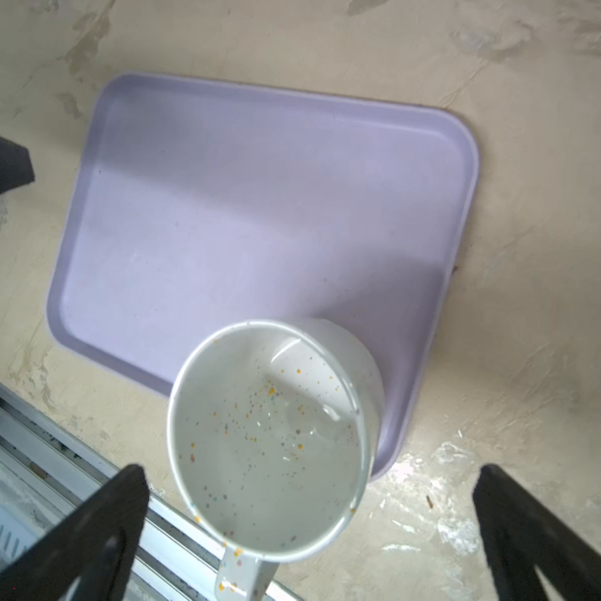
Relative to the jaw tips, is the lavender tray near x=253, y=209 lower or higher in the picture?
higher
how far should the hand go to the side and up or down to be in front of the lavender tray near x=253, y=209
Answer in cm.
4.0 to the left, 2.9 up
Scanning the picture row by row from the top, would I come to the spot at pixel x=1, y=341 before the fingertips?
yes
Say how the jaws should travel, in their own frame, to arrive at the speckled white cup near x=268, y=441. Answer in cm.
2.5 to the left, 8.3 down, 8.8 forward
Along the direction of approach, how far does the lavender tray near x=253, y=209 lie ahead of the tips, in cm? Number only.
18.8
